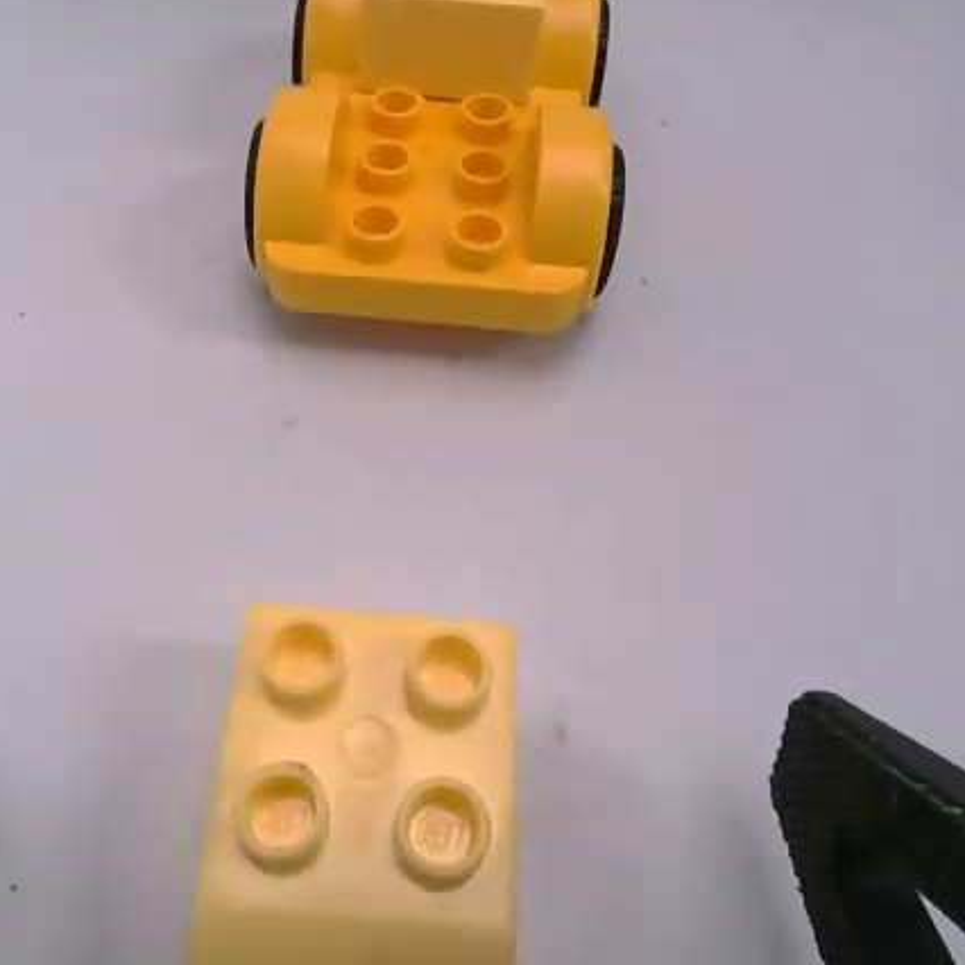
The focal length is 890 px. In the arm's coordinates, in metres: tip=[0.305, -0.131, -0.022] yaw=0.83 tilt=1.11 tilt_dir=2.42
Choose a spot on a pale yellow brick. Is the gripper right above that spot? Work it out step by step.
Pale yellow brick: at (449, 21)
Spot straight below the gripper: (377, 750)
Offset right in the image ≈ 0.014 m
Offset up in the image ≈ 0.118 m
Image right, in the arm's axes = (cos(yaw), sin(yaw)) = (cos(0.83), sin(0.83)) = (0.675, 0.738)
Image up, in the arm's axes = (-sin(yaw), cos(yaw)) = (-0.738, 0.675)
Move = offset right * image right + offset up * image up = 0.014 * (0.675, 0.738) + 0.118 * (-0.738, 0.675) = (-0.078, 0.090) m
Goal = tip + move = (0.305, -0.131) + (-0.078, 0.090) = (0.227, -0.041) m
Distance to move = sqrt((-0.078)^2 + 0.090^2) = 0.119 m
Lined up (within 0.02 m)? 0.119 >= 0.02, so no
